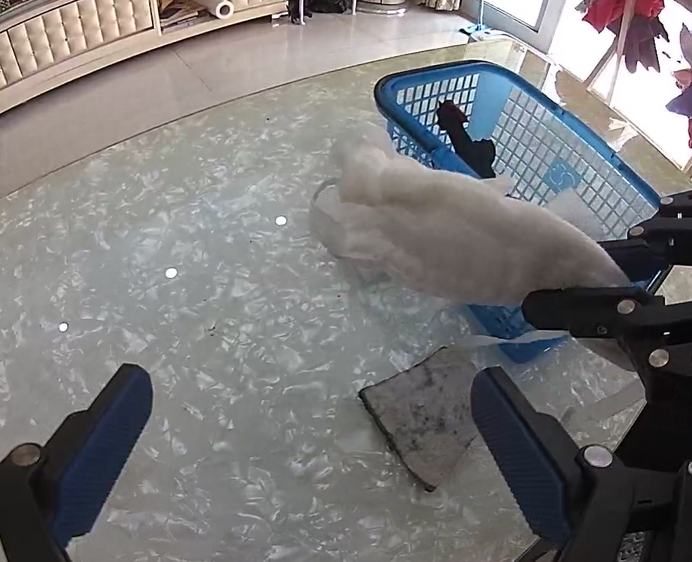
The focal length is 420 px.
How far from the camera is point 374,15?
1661 mm

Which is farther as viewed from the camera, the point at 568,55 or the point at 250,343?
the point at 568,55

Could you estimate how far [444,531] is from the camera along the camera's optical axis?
0.252 m

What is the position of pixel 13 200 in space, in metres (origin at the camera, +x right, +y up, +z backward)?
(-0.381, 0.087, -0.358)

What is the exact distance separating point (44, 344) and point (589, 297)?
37.8cm

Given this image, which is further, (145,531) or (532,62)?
(532,62)

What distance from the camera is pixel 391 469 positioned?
0.275 m

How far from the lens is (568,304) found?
13.8 cm

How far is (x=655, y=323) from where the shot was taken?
4.26 inches

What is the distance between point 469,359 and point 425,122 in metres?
0.220

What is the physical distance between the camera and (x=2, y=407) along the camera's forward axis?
0.804 feet

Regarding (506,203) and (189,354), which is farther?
(189,354)

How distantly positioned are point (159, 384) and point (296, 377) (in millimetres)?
105

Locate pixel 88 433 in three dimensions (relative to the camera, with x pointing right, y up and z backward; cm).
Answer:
(-5.3, -3.3, -7.1)

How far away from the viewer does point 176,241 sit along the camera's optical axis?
0.357 meters

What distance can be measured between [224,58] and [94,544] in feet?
4.964

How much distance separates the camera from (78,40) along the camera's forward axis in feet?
3.415

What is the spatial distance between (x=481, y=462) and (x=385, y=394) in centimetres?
9.3

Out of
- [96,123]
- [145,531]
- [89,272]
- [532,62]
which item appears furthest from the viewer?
[96,123]

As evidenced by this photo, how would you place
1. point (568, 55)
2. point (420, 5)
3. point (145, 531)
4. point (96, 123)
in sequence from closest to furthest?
1. point (145, 531)
2. point (96, 123)
3. point (568, 55)
4. point (420, 5)

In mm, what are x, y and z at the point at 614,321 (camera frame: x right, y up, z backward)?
(94, -16, -123)

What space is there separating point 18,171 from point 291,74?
3.149ft

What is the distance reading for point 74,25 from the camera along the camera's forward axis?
0.988 meters
